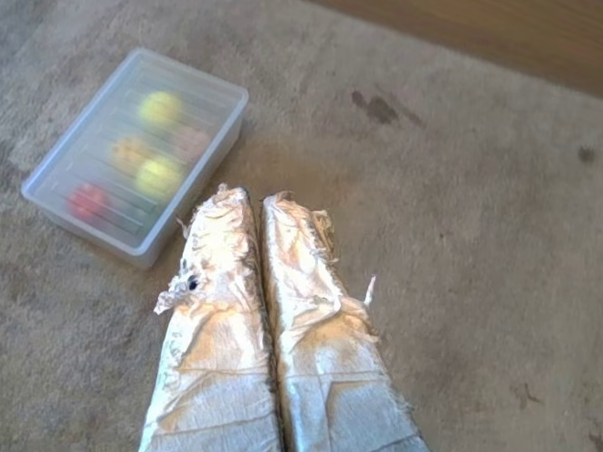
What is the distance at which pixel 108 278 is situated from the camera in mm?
707

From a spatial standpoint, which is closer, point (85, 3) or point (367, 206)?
point (367, 206)

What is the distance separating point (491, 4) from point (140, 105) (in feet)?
1.93

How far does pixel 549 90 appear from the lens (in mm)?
911

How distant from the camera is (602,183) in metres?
0.85

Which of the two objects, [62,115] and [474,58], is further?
[474,58]

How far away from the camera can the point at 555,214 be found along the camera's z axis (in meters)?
0.81

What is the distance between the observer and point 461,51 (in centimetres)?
93.7

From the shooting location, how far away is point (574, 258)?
2.585ft

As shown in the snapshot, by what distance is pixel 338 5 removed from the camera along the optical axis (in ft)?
3.16

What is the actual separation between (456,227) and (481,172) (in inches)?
3.74

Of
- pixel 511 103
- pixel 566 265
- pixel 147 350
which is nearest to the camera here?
pixel 147 350

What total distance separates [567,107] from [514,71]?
0.293 ft

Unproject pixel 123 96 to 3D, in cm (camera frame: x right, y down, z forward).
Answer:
(-23.8, -17.3, 76.1)

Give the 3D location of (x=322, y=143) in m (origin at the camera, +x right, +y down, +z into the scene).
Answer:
(0.025, -0.113, 0.832)

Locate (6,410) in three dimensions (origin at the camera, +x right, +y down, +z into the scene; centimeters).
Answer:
(-33.7, 21.2, 62.0)

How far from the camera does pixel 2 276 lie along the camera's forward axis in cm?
69.3

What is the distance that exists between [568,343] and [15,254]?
26.88 inches

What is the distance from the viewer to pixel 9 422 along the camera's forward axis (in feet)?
2.02

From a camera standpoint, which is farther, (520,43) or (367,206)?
(520,43)

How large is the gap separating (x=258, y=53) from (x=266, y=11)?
0.09 metres

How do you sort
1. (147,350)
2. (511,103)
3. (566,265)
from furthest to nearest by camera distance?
1. (511,103)
2. (566,265)
3. (147,350)

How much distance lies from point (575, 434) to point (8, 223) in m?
0.72
